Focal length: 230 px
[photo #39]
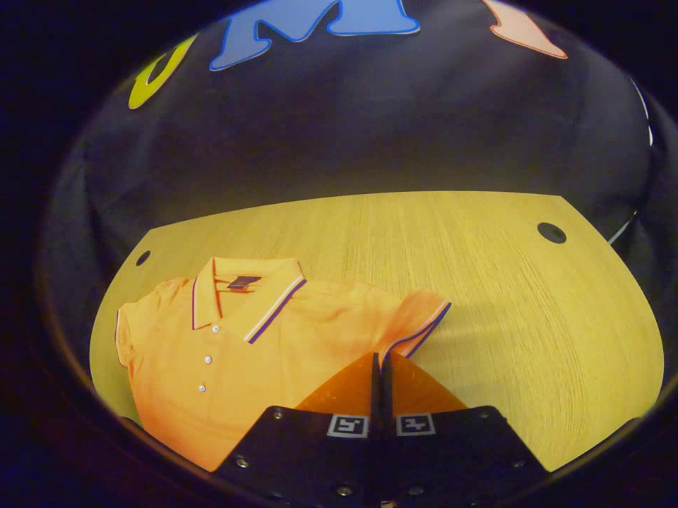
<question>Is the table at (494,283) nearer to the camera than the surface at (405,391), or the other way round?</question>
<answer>The surface at (405,391)</answer>
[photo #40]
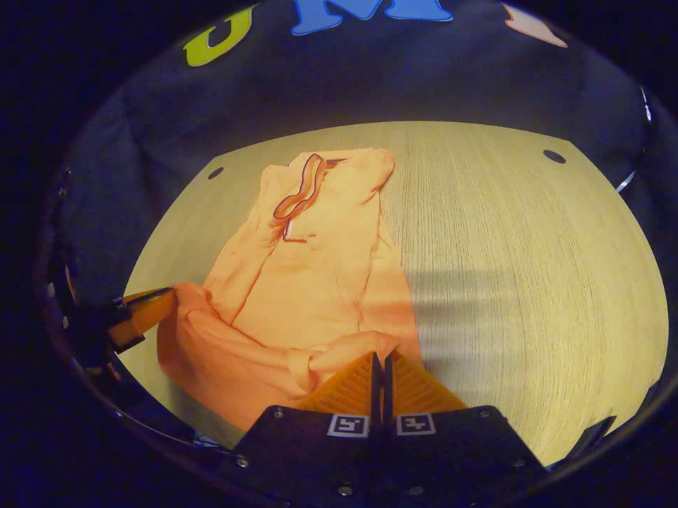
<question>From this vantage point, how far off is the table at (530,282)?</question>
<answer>16.8 cm</answer>
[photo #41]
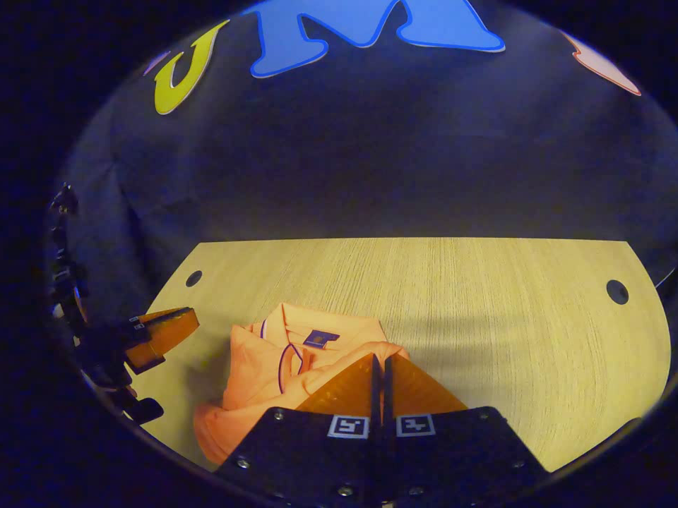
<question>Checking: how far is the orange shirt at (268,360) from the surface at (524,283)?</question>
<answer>37.0 cm</answer>
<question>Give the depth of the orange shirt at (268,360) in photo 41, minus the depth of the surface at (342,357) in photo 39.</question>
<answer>7.8 cm</answer>
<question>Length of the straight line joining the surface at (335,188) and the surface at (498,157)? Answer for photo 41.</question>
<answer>26.4 cm</answer>
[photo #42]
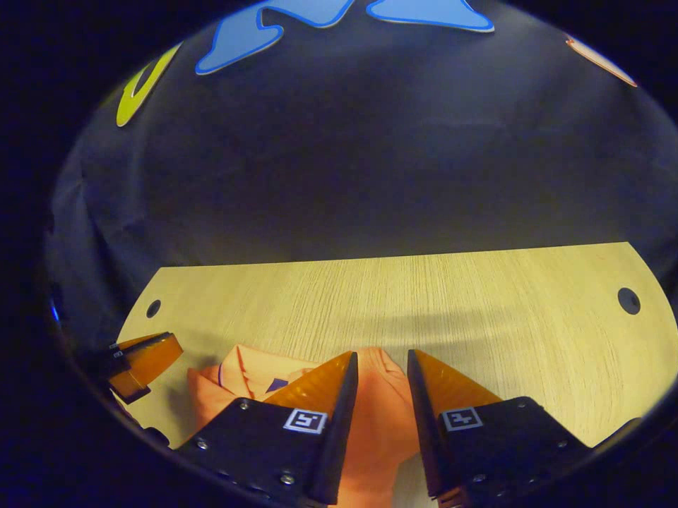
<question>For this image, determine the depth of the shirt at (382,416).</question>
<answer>14.9 cm</answer>
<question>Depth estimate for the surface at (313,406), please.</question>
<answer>8.0 cm</answer>
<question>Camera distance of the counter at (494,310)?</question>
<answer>19.8 cm</answer>
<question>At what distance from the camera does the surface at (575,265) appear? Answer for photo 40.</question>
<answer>15.2 cm</answer>
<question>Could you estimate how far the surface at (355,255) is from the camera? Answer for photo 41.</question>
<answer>39.2 cm</answer>
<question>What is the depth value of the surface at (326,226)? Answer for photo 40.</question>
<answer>26.9 cm</answer>
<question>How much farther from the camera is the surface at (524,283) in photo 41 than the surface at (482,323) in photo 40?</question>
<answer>7.1 cm</answer>
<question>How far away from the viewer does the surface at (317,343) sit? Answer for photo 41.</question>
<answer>27.3 cm</answer>
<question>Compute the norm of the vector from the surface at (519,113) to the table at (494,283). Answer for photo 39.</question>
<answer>35.4 cm</answer>
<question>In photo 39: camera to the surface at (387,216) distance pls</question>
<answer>34.4 cm</answer>
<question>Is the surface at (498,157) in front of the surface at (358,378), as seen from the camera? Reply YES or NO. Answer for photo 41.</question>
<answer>NO</answer>
